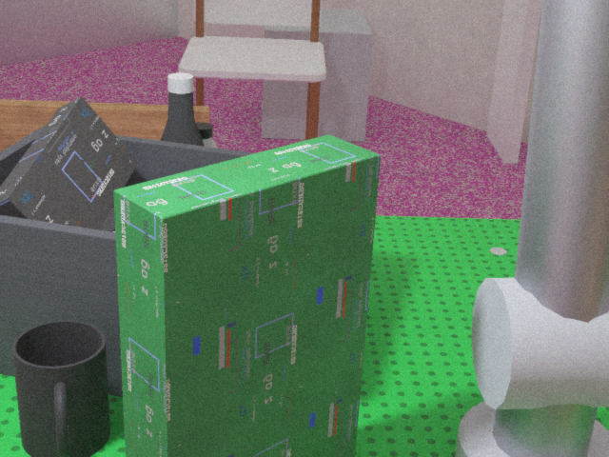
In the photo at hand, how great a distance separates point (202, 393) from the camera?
0.637 metres

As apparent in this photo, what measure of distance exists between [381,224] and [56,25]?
355.0 centimetres

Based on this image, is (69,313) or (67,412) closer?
(67,412)

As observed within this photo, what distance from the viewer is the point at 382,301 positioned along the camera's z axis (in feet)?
3.582

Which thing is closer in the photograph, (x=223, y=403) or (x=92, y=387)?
(x=223, y=403)

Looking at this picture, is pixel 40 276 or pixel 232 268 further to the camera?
pixel 40 276

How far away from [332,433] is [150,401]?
0.189 metres

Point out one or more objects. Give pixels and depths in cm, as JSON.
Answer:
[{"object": "box", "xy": [68, 171], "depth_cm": 94.0}]

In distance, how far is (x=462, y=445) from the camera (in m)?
0.799

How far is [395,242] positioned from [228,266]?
653 millimetres

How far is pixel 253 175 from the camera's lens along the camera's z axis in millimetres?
630

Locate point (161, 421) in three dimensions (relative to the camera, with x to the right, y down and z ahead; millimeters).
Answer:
(-98, 132, 629)

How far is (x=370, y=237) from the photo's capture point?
70.6 cm

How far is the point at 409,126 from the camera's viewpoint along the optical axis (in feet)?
12.357

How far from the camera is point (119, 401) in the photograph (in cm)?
88.8

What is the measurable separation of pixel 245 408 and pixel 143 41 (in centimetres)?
439.2

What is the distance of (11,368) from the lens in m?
0.913

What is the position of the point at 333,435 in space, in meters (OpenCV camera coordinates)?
(0.024, 0.172, 0.764)
